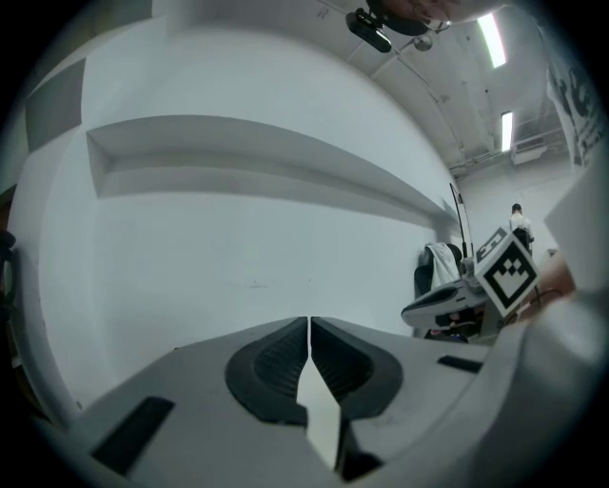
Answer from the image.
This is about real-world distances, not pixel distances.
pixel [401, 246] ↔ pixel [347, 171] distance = 58.5 cm
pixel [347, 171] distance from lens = 58.0 cm
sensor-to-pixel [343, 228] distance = 60.4 cm
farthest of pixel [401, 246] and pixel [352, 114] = pixel [401, 246]
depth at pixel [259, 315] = 40.4 cm
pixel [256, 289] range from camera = 41.4 cm
